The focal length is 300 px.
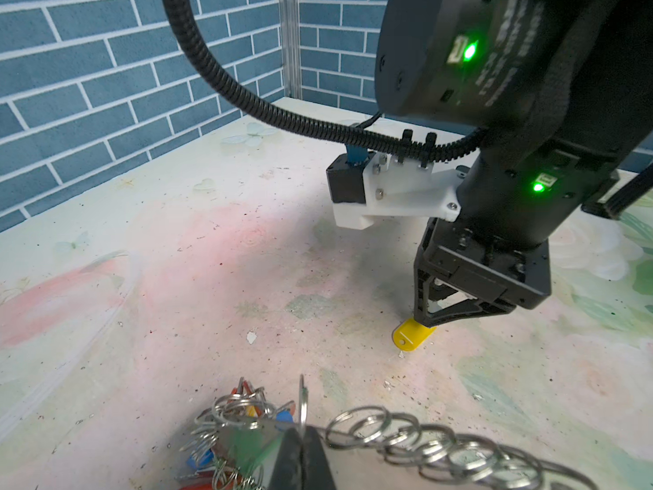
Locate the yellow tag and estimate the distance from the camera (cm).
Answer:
(413, 336), 27.1 cm

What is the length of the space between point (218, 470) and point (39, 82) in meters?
0.521

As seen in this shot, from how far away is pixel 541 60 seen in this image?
0.370 ft

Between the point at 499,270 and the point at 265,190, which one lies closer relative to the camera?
the point at 499,270

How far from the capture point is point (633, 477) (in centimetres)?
20.8

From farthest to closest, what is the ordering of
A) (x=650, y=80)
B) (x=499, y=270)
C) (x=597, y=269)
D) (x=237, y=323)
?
(x=597, y=269) → (x=237, y=323) → (x=499, y=270) → (x=650, y=80)

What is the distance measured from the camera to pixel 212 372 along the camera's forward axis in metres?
0.244

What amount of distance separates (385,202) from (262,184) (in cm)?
31.2

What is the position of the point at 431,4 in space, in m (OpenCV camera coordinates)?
(0.032, -0.070, 0.102)

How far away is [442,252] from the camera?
17.3 centimetres

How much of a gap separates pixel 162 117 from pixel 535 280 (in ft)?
2.039

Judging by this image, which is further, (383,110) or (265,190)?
(265,190)

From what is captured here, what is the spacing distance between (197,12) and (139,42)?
13.1 cm

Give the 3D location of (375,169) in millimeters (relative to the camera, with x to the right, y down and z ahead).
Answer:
(29, -43, 195)

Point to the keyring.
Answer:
(246, 447)

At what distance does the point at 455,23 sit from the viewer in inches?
3.95

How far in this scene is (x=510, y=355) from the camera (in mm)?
269

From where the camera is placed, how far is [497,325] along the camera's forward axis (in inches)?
11.45

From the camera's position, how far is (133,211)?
0.413m
